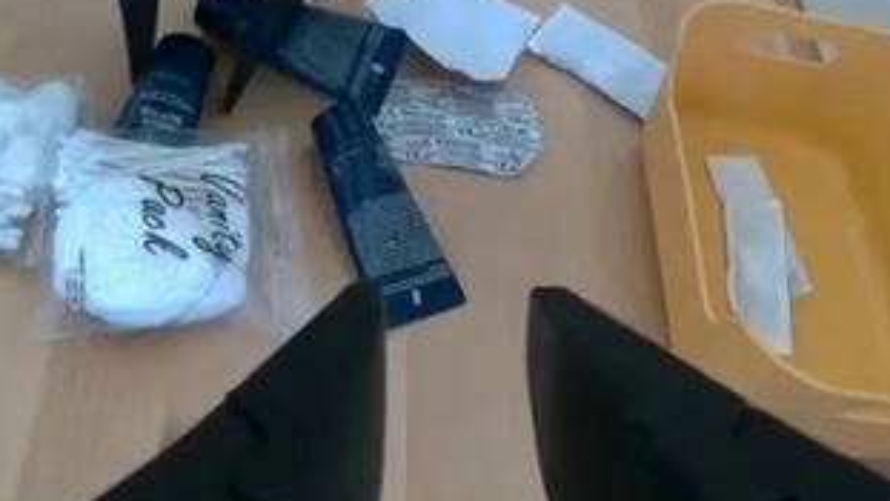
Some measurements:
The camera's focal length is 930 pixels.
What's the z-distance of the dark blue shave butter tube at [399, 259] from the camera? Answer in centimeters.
40.3 centimeters
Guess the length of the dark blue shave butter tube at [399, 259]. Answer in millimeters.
105 millimeters
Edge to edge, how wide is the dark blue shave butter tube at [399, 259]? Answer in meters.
0.033 meters
